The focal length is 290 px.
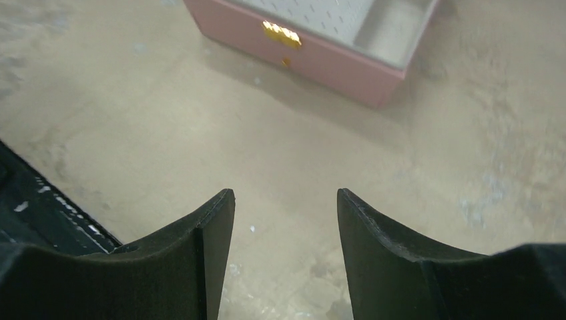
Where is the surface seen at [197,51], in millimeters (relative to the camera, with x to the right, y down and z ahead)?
(-108, -135, 340)

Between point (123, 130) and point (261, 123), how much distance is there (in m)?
0.16

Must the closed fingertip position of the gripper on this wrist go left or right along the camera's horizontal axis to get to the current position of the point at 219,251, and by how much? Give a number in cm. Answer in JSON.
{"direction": "left", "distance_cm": 2.6}

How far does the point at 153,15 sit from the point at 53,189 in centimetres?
23.3

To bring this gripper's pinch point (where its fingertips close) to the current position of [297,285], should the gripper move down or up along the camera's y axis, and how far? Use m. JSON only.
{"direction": "down", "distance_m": 0.106}

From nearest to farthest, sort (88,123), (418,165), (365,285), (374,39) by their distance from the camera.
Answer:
(365,285)
(374,39)
(418,165)
(88,123)

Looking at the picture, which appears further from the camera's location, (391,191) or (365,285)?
(391,191)

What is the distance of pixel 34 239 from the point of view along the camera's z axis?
30.6 centimetres

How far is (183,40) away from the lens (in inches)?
13.52

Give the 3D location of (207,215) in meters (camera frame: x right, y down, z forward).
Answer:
(-0.029, 0.018, 0.104)

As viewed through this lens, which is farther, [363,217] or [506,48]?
[506,48]

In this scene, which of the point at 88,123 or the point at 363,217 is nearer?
the point at 363,217

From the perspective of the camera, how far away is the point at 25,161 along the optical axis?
325 millimetres

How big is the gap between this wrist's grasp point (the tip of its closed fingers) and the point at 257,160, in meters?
0.17

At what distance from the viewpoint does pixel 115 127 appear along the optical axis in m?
0.33

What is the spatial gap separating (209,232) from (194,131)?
0.24m

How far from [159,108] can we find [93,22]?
0.481ft

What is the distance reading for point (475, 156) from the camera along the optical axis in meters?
0.31

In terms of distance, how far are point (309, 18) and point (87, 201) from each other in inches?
11.80

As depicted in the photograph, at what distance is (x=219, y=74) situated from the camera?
13.16 inches

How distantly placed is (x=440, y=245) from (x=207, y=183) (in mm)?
269

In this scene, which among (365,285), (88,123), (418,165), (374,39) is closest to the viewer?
(365,285)

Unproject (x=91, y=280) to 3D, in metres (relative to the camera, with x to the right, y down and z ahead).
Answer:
(-0.032, 0.019, 0.046)

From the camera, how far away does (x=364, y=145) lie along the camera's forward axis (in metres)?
0.31

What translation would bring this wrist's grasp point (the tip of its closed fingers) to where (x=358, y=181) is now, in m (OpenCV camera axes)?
(0.075, 0.003, 0.158)

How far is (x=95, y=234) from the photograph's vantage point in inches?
12.05

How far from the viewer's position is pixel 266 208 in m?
0.31
